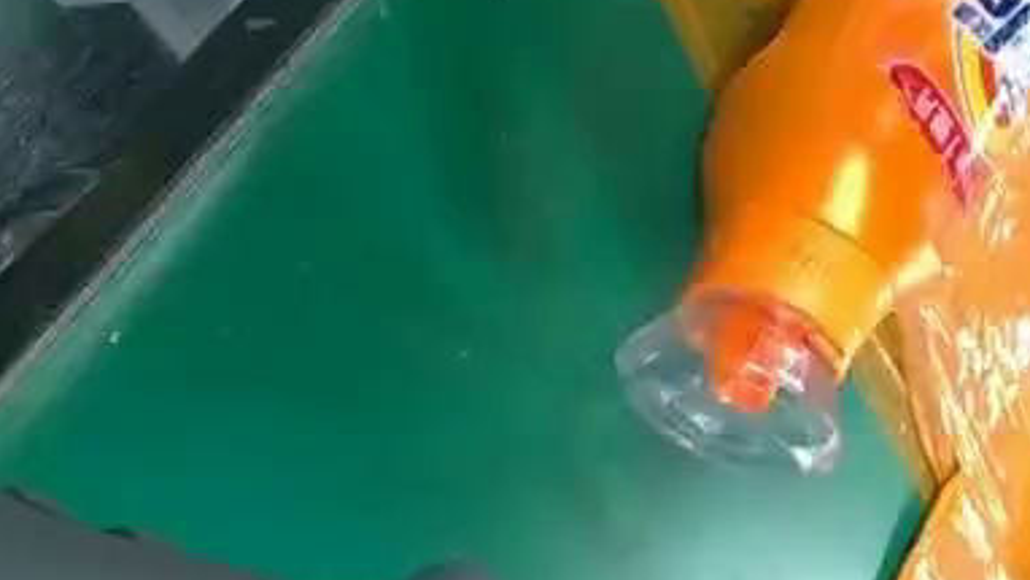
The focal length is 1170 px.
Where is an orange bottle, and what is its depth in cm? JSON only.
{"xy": [872, 106], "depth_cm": 29.6}
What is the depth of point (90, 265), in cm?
20.6
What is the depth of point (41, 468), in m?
0.202
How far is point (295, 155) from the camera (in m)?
0.231
